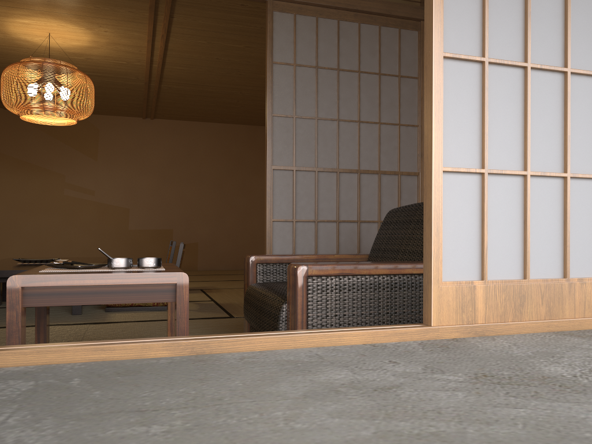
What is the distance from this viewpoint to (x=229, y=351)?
1.10 meters

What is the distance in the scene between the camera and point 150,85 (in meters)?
6.52

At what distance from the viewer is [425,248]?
50.7 inches

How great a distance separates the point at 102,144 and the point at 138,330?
5644 mm

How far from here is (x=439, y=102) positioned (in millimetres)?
1266

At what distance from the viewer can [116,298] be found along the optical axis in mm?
1654

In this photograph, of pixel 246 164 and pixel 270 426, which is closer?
pixel 270 426

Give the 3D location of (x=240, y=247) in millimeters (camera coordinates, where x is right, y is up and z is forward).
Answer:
(-960, -256, 8819)

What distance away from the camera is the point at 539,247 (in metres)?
3.60

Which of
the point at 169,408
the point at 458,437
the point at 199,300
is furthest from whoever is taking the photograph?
the point at 199,300

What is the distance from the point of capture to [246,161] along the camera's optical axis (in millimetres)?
8851

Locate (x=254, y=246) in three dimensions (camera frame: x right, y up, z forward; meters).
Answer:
(-0.72, -0.25, 8.89)

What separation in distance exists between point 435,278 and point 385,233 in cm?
122

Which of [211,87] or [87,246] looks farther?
[87,246]

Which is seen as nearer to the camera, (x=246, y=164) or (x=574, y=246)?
(x=574, y=246)

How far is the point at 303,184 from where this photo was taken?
3156 millimetres

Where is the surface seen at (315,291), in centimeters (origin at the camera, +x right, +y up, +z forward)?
(6, -20, 170)

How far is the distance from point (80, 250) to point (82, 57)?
354cm

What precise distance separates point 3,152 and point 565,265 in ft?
27.1

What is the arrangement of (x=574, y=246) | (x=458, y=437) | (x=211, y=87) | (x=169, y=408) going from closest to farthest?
1. (x=458, y=437)
2. (x=169, y=408)
3. (x=574, y=246)
4. (x=211, y=87)

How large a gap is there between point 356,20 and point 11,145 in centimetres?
666

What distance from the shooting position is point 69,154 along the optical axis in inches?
316

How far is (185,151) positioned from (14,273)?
5.14 meters
